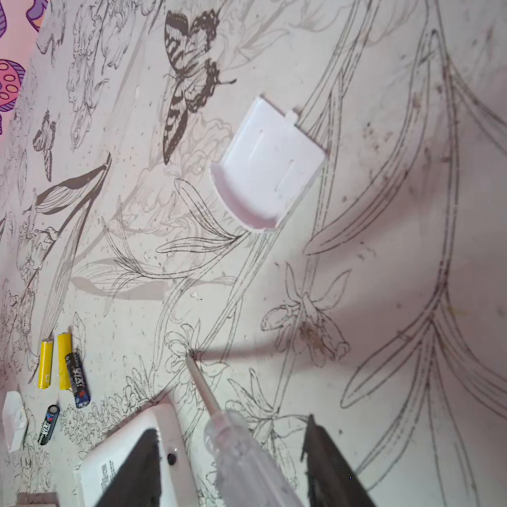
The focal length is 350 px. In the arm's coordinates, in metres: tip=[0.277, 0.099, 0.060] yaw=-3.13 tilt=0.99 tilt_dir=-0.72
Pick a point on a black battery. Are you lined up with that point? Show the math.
Black battery: at (74, 365)
Spot straight below the gripper: (227, 448)
Offset right in the image ≈ -0.229 m
Offset up in the image ≈ -0.014 m (as if seen from straight overhead; perspective puts the point's pixel above the landing spot)
Image right, in the arm's axes = (cos(yaw), sin(yaw)) = (cos(-3.13), sin(-3.13)) = (-1.000, -0.012)
Image up, in the arm's axes = (-sin(yaw), cos(yaw)) = (0.012, -1.000)
Move = offset right × image right + offset up × image up = -0.229 × (-1.000, -0.012) + (-0.014) × (0.012, -1.000) = (0.229, 0.017) m
Target = tip + move = (0.277, 0.099) + (0.229, 0.017) = (0.506, 0.116) m
Distance to move = √(0.229² + 0.017²) = 0.230 m
Lined up (within 0.02 m)? 0.230 ≥ 0.02, so no
